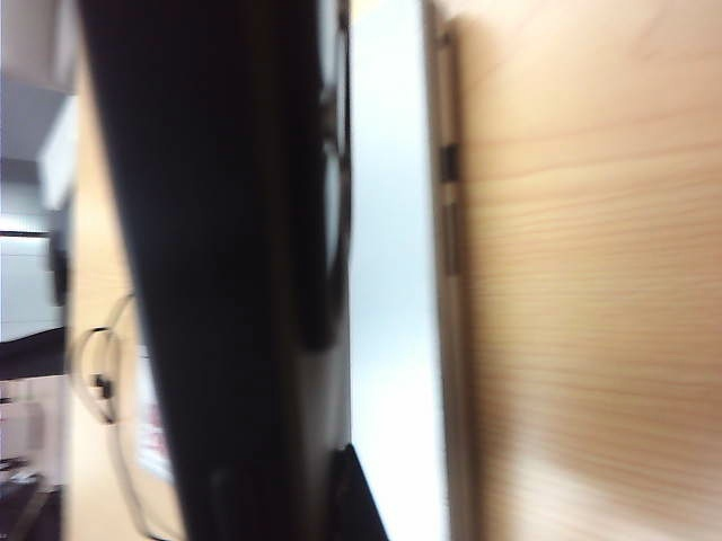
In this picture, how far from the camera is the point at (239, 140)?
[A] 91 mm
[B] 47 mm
B
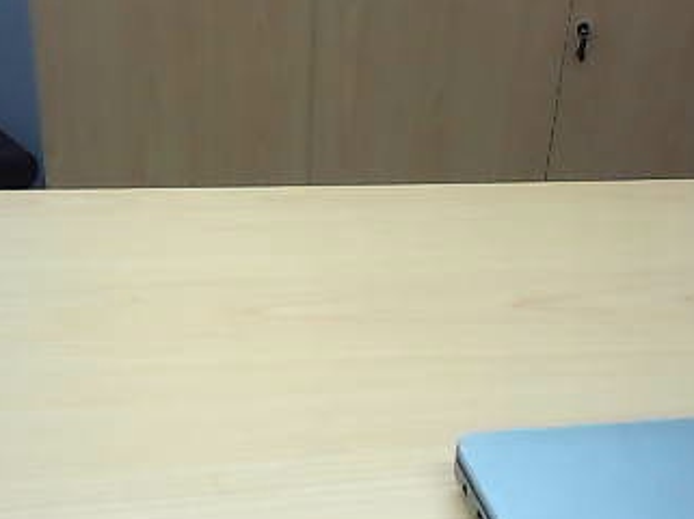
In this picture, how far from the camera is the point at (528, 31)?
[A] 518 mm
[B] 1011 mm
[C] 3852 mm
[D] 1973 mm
D
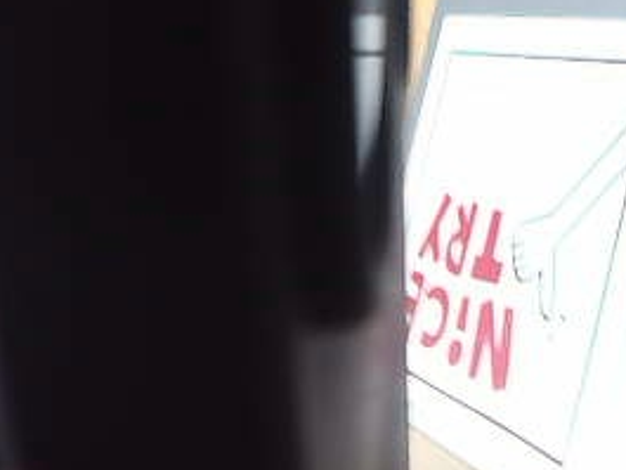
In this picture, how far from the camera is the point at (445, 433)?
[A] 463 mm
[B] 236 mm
B
